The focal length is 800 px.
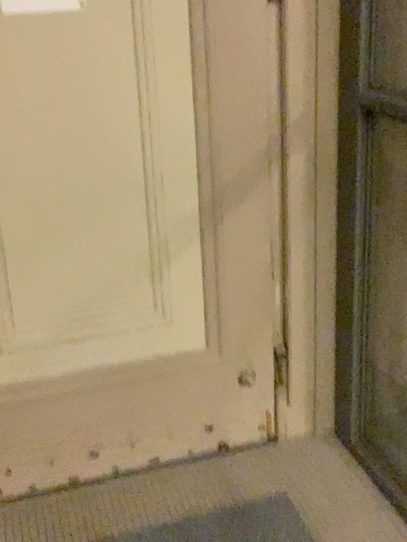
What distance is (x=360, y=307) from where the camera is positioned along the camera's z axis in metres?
2.59

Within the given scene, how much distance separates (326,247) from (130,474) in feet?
3.05

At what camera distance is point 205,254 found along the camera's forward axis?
238 centimetres

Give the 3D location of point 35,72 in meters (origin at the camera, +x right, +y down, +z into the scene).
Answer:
(-0.43, -0.51, 2.10)

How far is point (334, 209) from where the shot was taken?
241 cm

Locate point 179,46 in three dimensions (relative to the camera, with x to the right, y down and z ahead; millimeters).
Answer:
(-66, -607, 2168)

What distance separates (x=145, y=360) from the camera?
8.04 feet

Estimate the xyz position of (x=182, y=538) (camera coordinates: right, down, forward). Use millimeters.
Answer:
(-56, 736, 2241)

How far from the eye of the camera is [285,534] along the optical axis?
7.29 ft

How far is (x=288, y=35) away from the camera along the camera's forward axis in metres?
2.24

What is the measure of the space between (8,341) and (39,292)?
166mm

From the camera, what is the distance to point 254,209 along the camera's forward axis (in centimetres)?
239

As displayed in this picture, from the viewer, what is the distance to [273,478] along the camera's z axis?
2.48m

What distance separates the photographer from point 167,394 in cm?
250

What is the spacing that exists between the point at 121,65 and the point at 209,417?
1.12 metres
